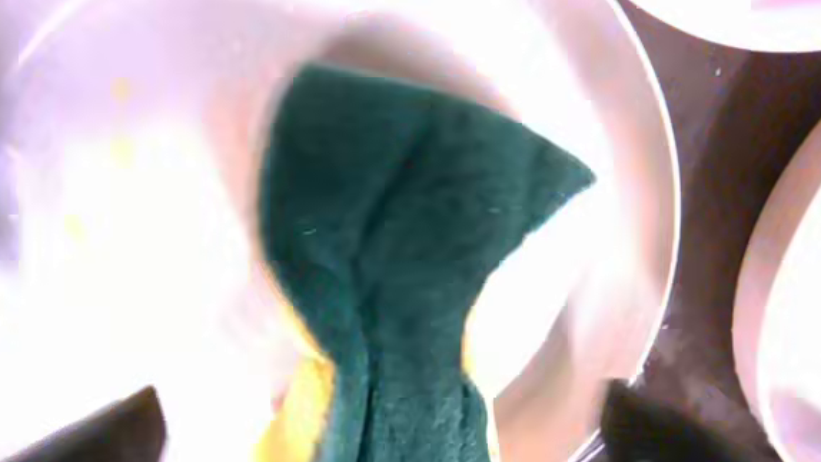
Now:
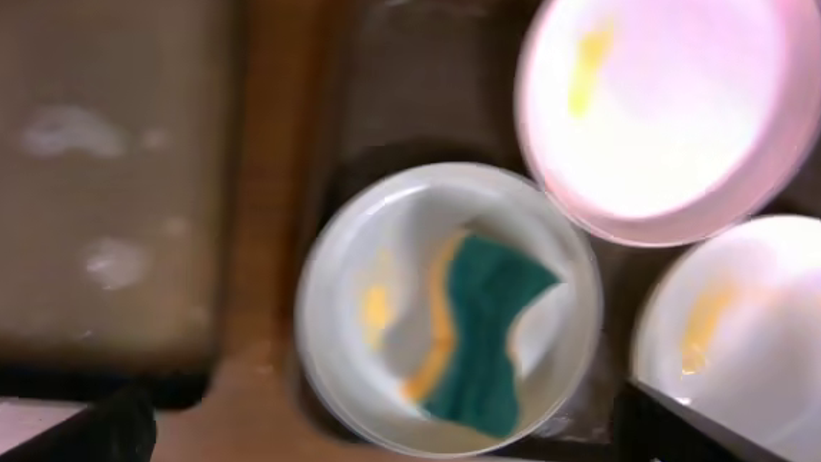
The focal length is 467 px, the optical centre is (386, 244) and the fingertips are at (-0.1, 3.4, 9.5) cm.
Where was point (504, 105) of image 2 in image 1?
out of view
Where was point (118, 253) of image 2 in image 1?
out of view
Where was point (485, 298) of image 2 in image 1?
[380, 247]
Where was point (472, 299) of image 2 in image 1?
[346, 257]
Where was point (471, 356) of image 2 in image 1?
[365, 402]
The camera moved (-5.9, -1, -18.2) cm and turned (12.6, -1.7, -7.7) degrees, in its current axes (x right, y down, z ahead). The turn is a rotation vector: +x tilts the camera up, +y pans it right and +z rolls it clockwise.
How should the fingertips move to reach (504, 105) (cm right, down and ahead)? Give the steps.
Match in image 1: out of view, so can't triangulate
Depth ≈ 30.2 cm
Right of the camera = (x - centre x) · depth / focal length = (504 - 386) · 30.2 / 467 = 7.6 cm
Down from the camera = (y - centre y) · depth / focal length = (105 - 244) · 30.2 / 467 = -9.0 cm
Offset = (right, down, depth) - fingertips = (7.6, -9.0, 30.2) - (-0.1, 3.4, 9.5) = (7.7, -12.4, 20.7) cm
Would the fingertips close on that exact spot? no
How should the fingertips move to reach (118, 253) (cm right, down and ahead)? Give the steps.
Match in image 1: out of view, so can't triangulate
Depth ≈ 29.3 cm
Right of the camera ≈ -17.0 cm
Down from the camera ≈ 0.6 cm
Offset = (right, down, depth) - fingertips = (-17.0, 0.6, 29.3) - (-0.1, 3.4, 9.5) = (-16.9, -2.8, 19.8) cm
Would the fingertips close on that exact spot? no
